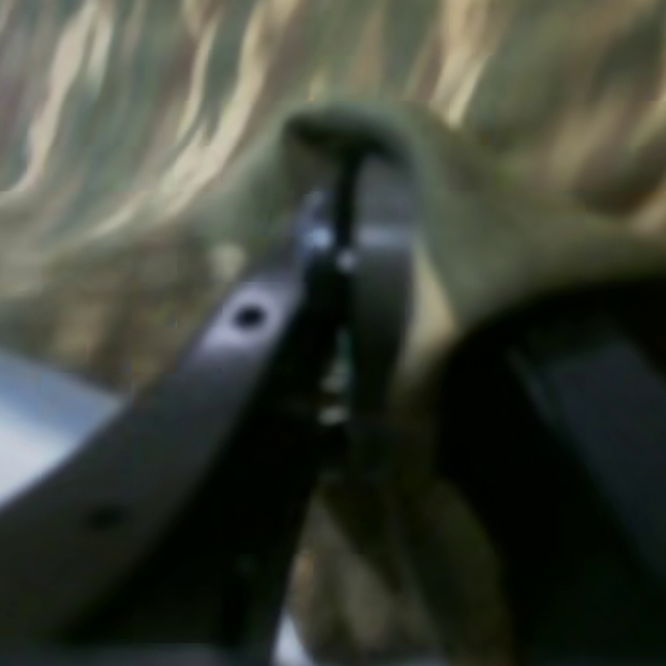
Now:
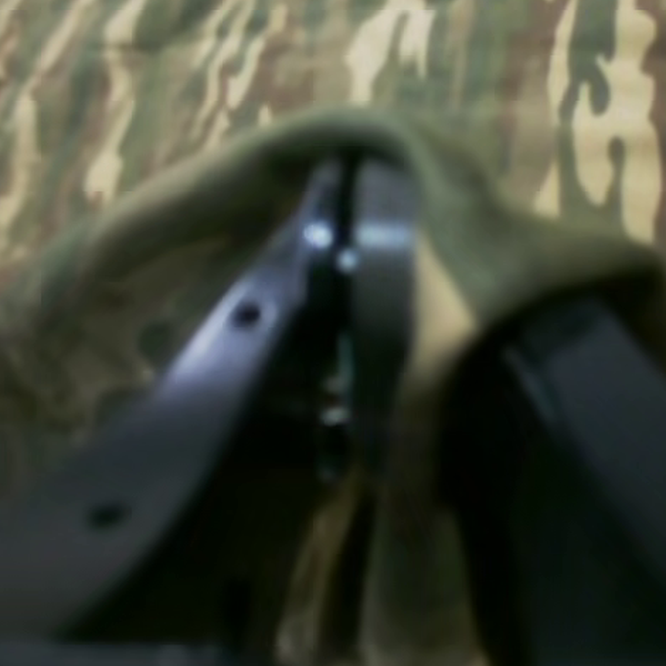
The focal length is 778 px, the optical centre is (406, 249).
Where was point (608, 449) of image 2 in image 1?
on the gripper
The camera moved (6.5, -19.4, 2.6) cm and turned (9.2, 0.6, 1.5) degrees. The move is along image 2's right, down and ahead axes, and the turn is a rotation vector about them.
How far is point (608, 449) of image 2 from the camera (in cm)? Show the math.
Match in image 1: it moves with the camera, so can't triangulate
Estimated depth ≈ 6.5 cm
